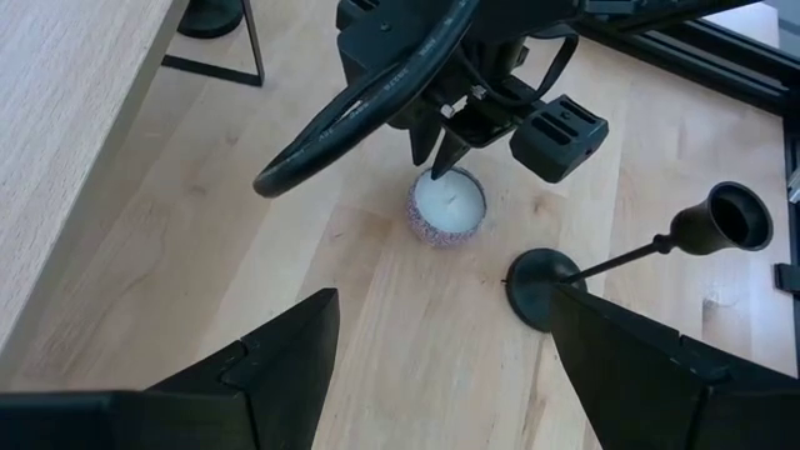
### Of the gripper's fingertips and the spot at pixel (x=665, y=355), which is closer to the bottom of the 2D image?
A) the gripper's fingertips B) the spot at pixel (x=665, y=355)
B) the spot at pixel (x=665, y=355)

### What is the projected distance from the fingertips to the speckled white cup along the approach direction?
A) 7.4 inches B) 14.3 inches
A) 7.4 inches

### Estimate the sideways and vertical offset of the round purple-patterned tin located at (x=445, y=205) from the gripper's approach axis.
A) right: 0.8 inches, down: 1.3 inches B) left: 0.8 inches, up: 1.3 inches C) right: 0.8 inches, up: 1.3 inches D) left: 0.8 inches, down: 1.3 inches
A) right: 0.8 inches, down: 1.3 inches

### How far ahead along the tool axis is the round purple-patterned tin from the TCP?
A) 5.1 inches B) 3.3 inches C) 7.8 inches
C) 7.8 inches

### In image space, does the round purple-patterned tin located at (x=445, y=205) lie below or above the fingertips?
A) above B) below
A) above

